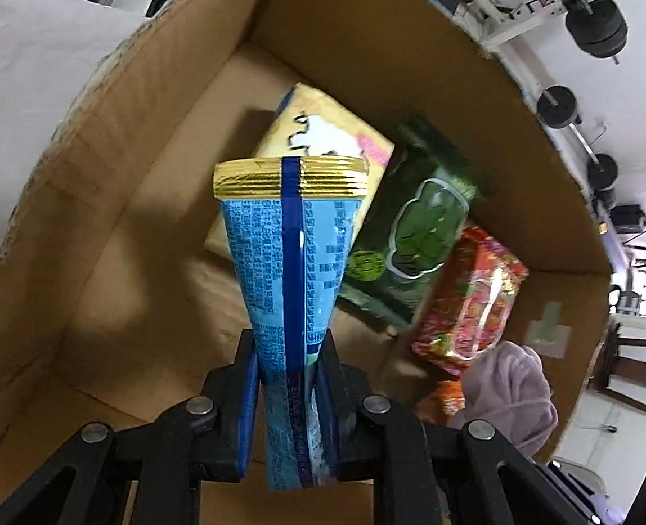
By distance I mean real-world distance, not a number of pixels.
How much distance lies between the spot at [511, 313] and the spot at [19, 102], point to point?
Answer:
About 39.7 cm.
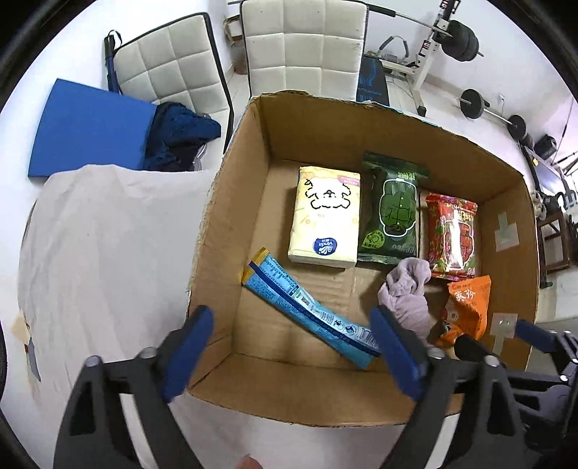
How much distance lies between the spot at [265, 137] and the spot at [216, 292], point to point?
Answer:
About 15.9 cm.
